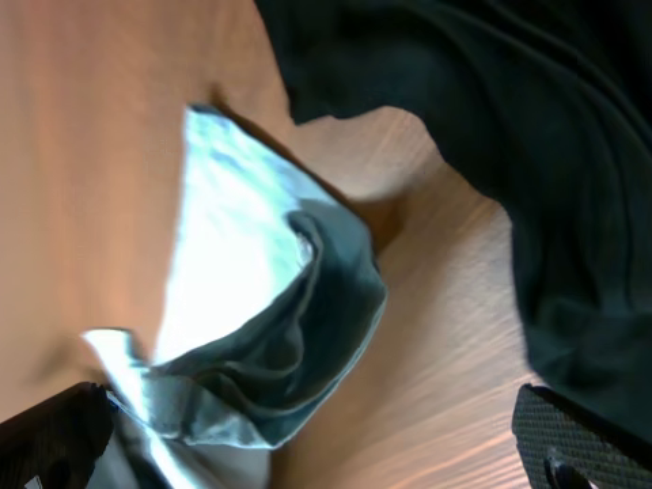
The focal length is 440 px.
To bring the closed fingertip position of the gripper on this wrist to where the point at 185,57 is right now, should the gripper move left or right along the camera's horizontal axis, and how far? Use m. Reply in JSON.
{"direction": "left", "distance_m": 0.084}

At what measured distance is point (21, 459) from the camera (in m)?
0.066

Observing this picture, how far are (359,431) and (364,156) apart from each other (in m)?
0.209

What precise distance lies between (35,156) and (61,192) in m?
0.049

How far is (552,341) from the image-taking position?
16.9cm

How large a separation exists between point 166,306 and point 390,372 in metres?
0.266

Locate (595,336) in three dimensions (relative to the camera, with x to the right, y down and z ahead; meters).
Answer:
(0.106, 0.036, 0.176)

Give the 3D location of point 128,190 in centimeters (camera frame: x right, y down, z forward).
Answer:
(-17.9, -4.8, 39.2)

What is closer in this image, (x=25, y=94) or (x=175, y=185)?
(x=175, y=185)

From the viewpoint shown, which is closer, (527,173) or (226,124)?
(527,173)

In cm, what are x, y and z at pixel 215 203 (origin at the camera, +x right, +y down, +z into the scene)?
(-8.0, -3.0, 31.4)

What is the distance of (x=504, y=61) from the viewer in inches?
5.93

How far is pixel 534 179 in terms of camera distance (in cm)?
16.2

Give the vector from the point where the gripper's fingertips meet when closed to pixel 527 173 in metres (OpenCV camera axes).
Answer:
(0.076, -0.060, 0.067)

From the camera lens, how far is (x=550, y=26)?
135mm

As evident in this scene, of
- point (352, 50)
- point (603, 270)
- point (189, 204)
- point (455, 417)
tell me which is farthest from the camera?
point (189, 204)

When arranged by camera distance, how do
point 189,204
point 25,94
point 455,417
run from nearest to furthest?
point 455,417
point 189,204
point 25,94

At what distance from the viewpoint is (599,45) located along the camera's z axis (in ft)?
0.424

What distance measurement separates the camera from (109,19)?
0.300 metres

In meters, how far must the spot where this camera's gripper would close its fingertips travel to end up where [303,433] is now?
0.312

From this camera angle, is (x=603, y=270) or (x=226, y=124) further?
(x=226, y=124)

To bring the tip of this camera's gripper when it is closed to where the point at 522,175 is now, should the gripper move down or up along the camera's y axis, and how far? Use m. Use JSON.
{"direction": "up", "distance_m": 0.060}

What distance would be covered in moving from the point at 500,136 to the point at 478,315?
0.094 metres

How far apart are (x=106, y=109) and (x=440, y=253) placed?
297 mm

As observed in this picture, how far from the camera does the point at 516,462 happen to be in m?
0.243

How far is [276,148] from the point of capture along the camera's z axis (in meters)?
0.254

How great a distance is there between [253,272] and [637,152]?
0.243 m
